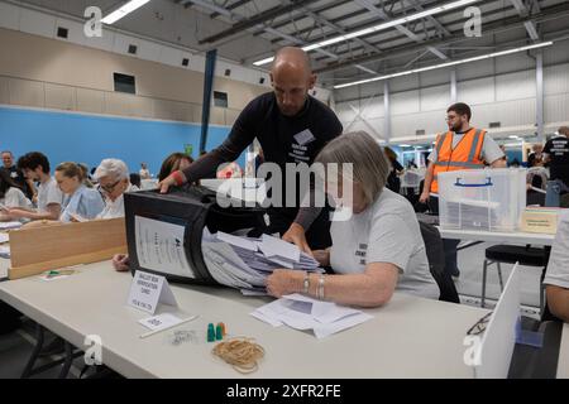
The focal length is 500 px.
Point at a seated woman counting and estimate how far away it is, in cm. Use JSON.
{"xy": [364, 235], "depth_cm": 178.1}
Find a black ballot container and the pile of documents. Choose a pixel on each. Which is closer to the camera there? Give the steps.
Black ballot container: pixel (181, 230), depth ≈ 159.4 cm
Pile of documents: pixel (310, 314), depth ≈ 144.7 cm
Compare the depths: 144.7 < 159.4
Answer: pile of documents
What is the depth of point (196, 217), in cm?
157.6
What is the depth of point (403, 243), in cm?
161.0
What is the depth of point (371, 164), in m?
1.726
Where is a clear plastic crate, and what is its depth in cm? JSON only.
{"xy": [482, 198], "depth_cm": 287.3}
